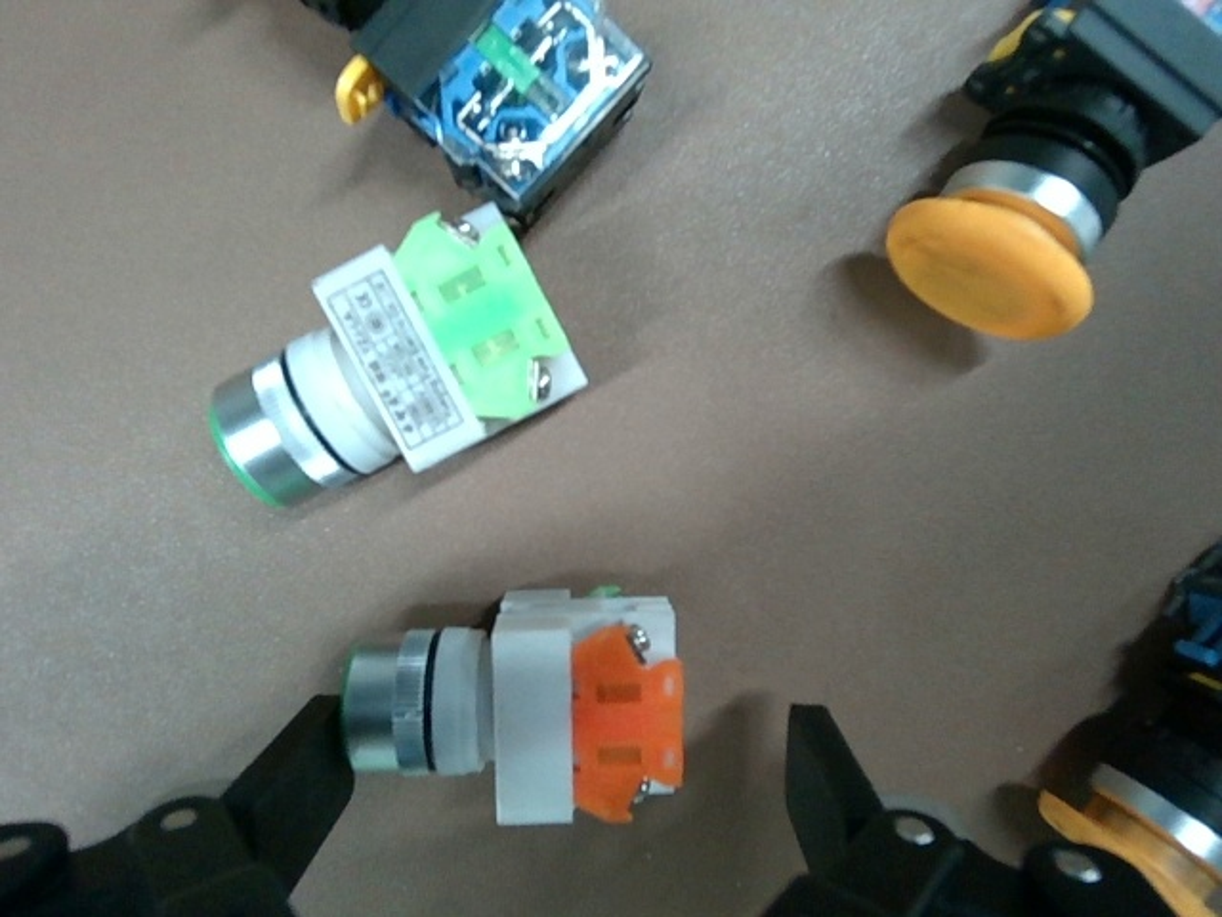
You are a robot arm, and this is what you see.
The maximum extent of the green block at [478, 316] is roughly 36 mm.
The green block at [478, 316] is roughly 19 mm across.
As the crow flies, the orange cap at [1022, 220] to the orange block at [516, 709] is 121 mm.
